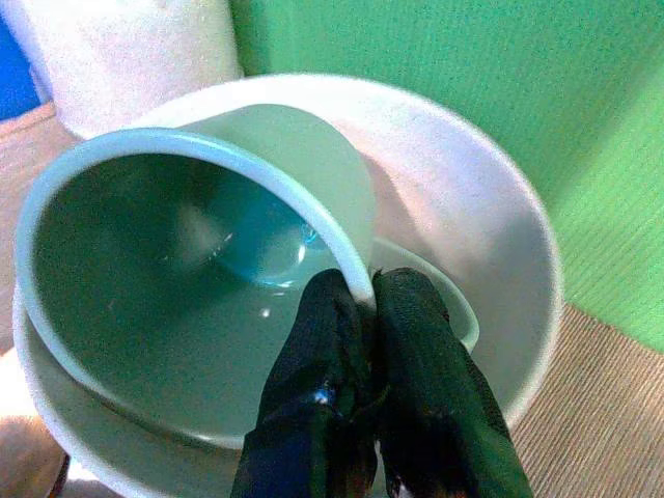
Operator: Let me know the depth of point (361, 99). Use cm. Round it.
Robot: roughly 17 cm
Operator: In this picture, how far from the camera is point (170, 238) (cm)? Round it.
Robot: roughly 15 cm
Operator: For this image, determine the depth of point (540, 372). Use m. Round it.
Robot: roughly 0.12 m
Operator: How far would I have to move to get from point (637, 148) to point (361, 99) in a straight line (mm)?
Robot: roughly 100 mm
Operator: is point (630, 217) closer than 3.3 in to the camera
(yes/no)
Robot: no
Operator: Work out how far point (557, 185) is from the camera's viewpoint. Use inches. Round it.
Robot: roughly 6 in
